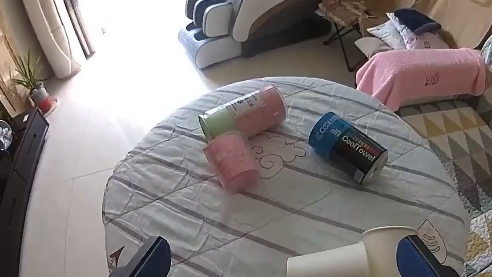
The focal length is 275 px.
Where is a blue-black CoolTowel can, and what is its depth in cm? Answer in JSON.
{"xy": [348, 148], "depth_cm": 38.2}
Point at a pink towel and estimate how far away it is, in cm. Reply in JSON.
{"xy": [422, 77], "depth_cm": 91.2}
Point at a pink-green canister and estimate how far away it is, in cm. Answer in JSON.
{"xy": [243, 117], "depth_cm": 41.6}
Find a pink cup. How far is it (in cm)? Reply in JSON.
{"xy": [231, 164], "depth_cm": 36.6}
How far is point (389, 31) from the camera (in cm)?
129.7
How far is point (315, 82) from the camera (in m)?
0.556
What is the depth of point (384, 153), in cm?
37.2
